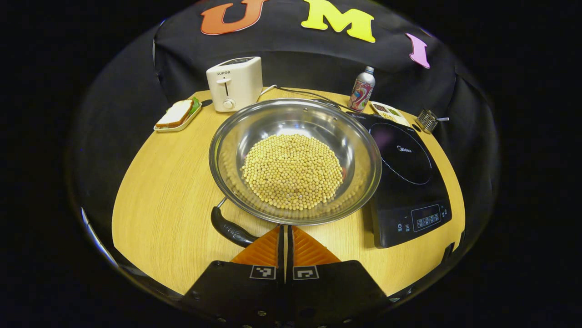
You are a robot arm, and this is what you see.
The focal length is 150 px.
Q1. Is it pixel column 361, row 153 or pixel column 224, row 166 that's farther from the camera?
A1. pixel column 361, row 153

Q2. Is pixel column 342, row 148 set back farther from the camera than pixel column 302, row 80?
A2. no

Q3. Estimate how far from the lens pixel column 215, row 156 is. In centimetres, please.
A3. about 17.5 cm

Q4. Tell me the distance between the camera and pixel column 337, row 133. In centimetres, please.
A4. about 25.5 cm

Q5. please estimate depth for pixel column 394, row 142
In centimetres, please.
A5. about 25.0 cm

